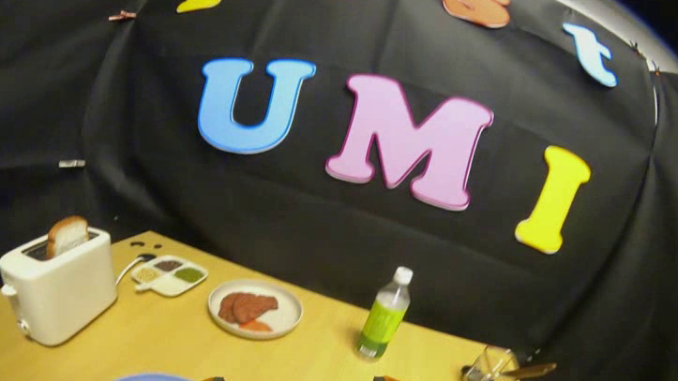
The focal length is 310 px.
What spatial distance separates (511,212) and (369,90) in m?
0.488

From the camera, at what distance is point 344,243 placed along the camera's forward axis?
2.539 ft

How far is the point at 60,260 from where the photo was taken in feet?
1.022

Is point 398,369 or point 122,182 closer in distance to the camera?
point 398,369

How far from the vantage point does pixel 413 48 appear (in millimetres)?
690

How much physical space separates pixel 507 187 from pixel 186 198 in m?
0.887

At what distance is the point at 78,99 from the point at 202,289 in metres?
0.886

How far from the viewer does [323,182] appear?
0.764 m

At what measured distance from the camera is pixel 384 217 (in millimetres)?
750

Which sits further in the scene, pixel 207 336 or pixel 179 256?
pixel 179 256

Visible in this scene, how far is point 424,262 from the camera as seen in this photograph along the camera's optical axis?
74.6 centimetres

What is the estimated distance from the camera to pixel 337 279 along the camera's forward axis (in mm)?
786

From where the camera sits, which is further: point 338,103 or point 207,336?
point 338,103

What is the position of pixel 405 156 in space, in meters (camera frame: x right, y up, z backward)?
(0.158, 0.097, -0.725)

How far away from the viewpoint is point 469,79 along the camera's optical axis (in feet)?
2.233

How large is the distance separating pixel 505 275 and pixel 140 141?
118.3 centimetres

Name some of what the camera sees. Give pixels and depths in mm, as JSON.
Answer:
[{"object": "utensil", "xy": [533, 371], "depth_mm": 376}, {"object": "divided sauce dish", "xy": [171, 276], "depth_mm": 606}, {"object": "green label", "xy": [384, 315], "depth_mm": 488}, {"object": "white toaster", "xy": [59, 287], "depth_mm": 298}, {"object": "wooden table", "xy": [309, 379], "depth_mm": 411}]

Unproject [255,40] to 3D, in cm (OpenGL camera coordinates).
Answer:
(-20.7, 49.5, -73.8)
